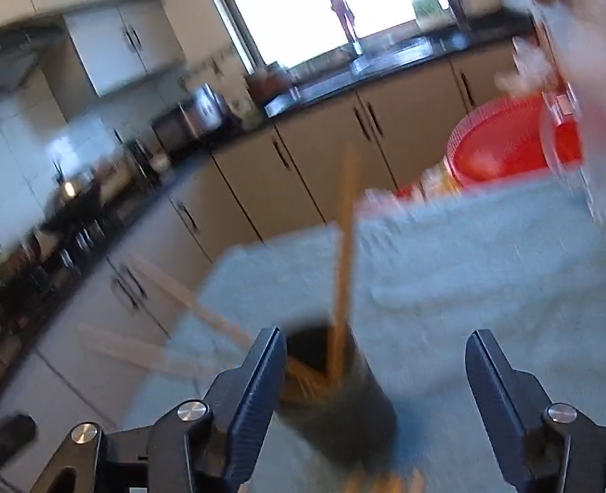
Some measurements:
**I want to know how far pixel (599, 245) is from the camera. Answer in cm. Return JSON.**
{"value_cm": 31.1}

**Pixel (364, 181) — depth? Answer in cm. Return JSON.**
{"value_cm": 157.0}

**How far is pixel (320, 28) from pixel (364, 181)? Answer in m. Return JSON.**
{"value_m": 0.935}

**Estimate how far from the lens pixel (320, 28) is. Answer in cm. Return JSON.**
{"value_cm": 182.2}

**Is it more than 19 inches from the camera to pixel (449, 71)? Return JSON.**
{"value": true}

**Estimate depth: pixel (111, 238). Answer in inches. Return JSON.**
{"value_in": 46.7}

